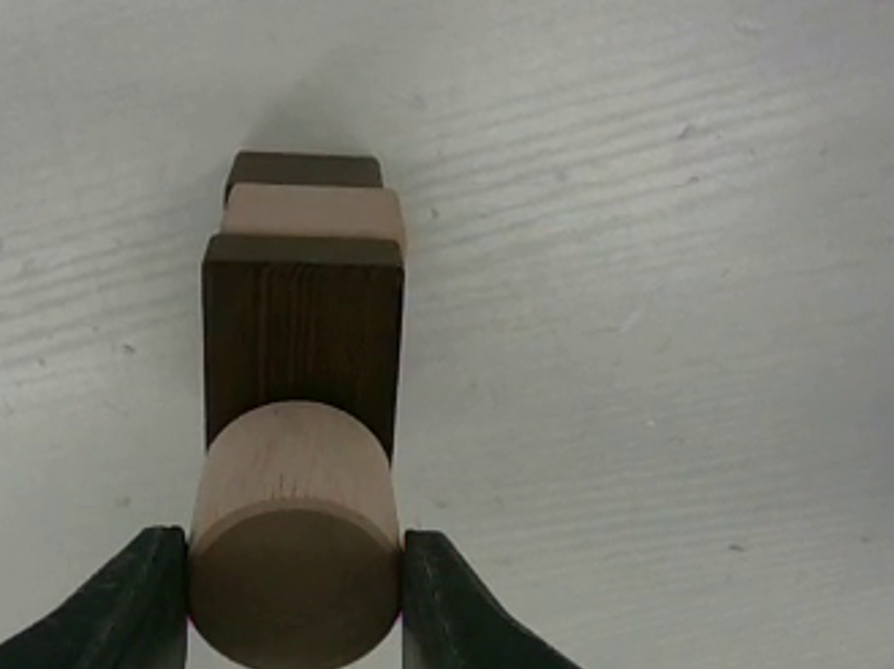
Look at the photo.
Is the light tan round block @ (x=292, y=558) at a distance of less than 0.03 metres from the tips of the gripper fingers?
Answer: yes
